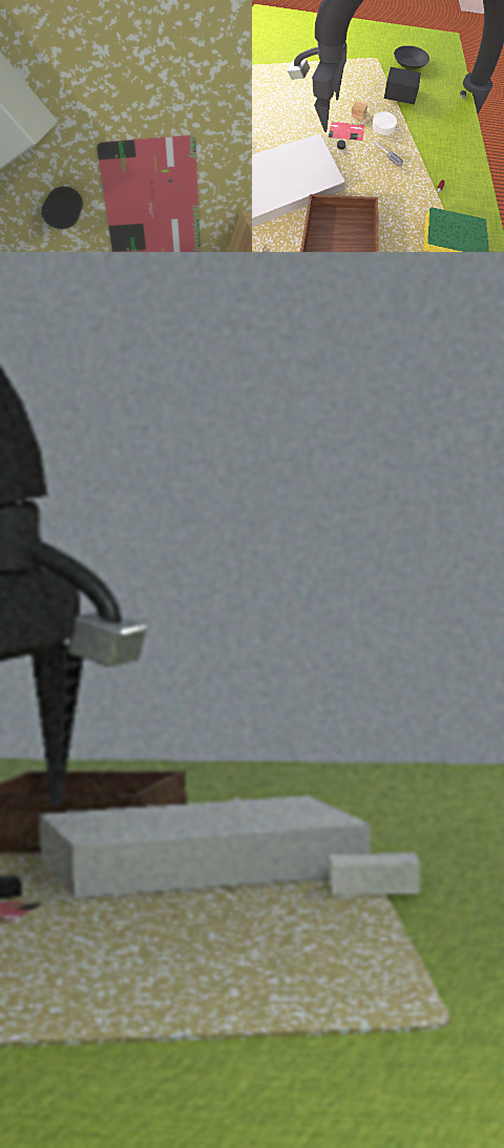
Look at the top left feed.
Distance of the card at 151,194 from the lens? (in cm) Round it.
Approx. 18 cm.

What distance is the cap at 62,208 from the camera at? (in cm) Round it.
Approx. 17 cm.

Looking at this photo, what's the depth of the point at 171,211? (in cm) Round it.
Approx. 18 cm.

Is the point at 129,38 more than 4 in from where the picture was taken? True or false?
True.

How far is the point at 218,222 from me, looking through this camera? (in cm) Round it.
Approx. 18 cm.

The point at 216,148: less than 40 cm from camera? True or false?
True.

